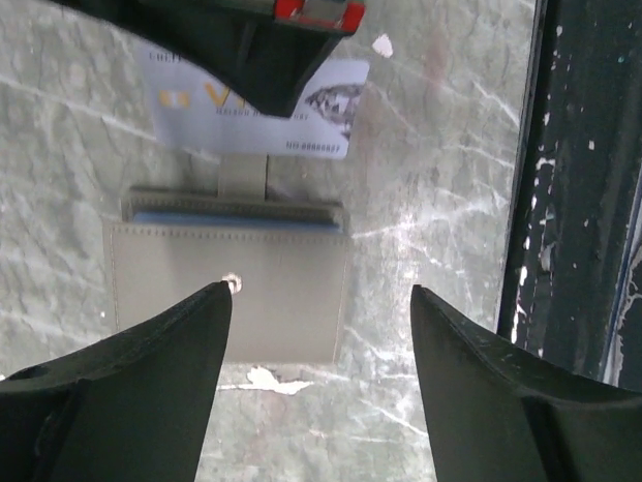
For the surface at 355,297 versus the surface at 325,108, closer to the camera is the surface at 325,108.
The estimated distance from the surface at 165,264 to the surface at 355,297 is 10 cm.
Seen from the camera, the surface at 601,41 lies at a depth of 21 cm.
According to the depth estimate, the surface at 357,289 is 23 cm from the camera.
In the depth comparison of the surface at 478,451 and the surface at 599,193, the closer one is the surface at 478,451.
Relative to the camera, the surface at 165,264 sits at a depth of 19 cm.
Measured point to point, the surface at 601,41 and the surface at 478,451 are 22 cm apart.
